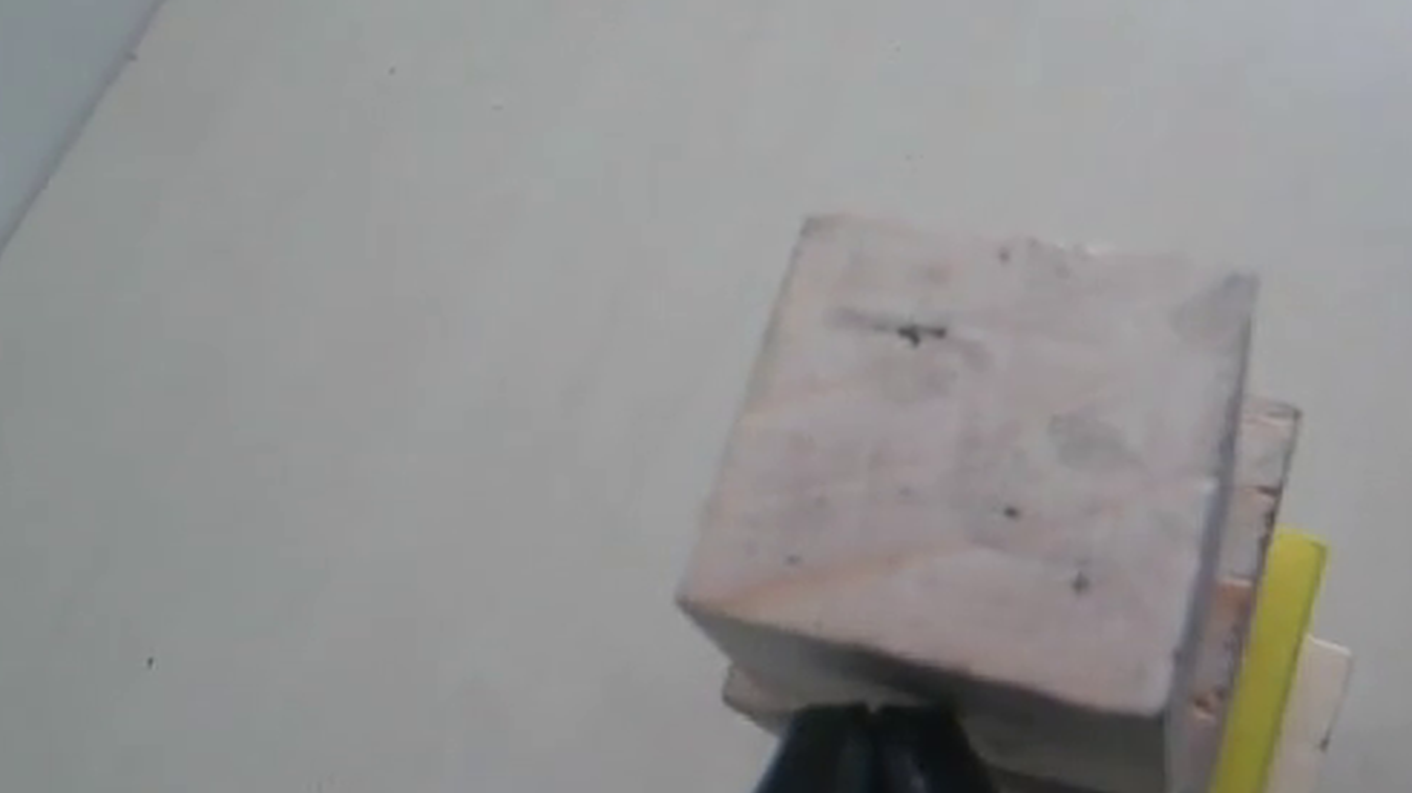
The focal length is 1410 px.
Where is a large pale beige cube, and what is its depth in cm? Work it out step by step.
Pixel: (970, 501)
Opposite edges: (722, 460), (1217, 537)
Span in pixels = √((1217 − 722)² + (537 − 460)²) = 501 px
Actual span ≈ 3.9 cm
Distance from the camera = focal length × actual span ÷ span in pixels = 1410 × 3.9 ÷ 501 = 11.0 cm
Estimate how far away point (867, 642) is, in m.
0.10
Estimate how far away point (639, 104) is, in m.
0.42
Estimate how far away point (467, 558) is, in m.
0.37
